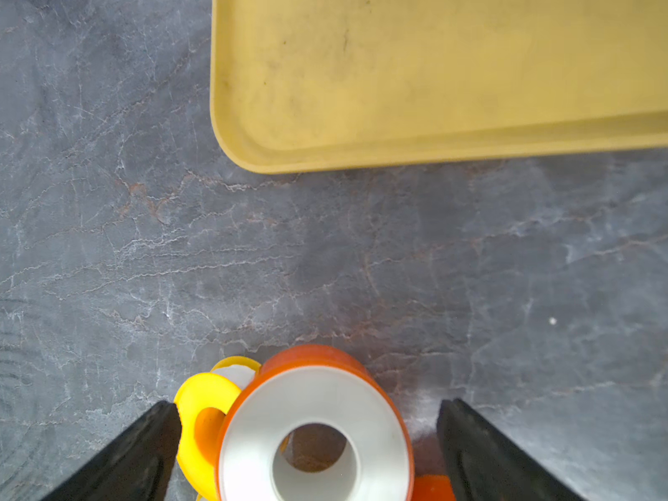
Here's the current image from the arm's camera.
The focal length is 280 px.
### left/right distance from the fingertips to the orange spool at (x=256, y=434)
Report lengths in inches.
left: 0.7 inches

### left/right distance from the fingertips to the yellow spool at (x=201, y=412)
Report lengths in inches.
left: 2.1 inches

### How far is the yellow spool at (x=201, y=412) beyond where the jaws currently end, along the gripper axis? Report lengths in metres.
0.028 metres

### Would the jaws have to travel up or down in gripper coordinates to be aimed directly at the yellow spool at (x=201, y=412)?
down

